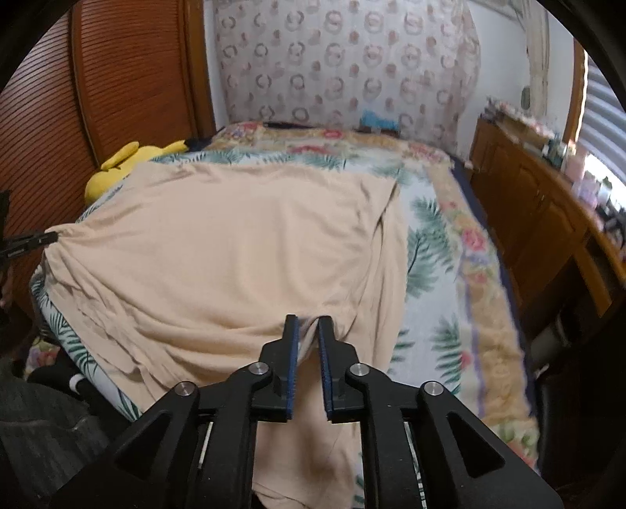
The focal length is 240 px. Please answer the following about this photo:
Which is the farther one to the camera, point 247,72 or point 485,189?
point 247,72

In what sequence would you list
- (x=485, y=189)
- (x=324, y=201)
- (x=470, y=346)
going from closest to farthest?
(x=324, y=201) < (x=470, y=346) < (x=485, y=189)

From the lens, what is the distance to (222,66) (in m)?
1.60

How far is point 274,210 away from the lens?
301 mm

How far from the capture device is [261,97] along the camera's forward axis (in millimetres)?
1804

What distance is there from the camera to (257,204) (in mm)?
315

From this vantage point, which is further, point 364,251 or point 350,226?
point 350,226

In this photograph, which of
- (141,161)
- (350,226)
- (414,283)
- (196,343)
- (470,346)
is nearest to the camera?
(196,343)

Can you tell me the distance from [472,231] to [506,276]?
200mm

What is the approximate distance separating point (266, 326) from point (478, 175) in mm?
2111

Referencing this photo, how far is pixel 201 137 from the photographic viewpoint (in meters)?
1.30

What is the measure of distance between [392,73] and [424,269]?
198.8cm

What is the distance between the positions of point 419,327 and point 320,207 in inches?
7.21

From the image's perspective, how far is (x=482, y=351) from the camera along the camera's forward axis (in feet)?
1.32

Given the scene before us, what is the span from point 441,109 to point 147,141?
208.3 centimetres

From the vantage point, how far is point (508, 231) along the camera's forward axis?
1.07 m

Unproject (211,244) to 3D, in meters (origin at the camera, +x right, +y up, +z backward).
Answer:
(-0.109, 0.018, -0.261)

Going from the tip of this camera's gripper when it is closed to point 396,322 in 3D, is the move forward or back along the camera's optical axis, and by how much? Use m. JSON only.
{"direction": "forward", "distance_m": 0.062}

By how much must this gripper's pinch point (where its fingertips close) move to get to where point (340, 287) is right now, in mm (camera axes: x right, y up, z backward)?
(28, 13, -74)

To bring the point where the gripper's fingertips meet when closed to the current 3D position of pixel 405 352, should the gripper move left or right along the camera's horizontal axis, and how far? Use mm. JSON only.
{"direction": "right", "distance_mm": 80}

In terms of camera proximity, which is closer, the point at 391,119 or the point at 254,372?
the point at 254,372

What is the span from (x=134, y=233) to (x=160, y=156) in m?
0.35

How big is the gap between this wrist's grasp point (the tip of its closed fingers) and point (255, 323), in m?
0.07

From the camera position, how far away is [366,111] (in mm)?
1709

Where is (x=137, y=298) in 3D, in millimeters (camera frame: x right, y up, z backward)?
(-170, -39, -197)

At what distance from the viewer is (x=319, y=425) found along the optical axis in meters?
0.11

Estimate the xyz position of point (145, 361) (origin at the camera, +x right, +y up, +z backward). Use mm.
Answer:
(-134, -85, -155)
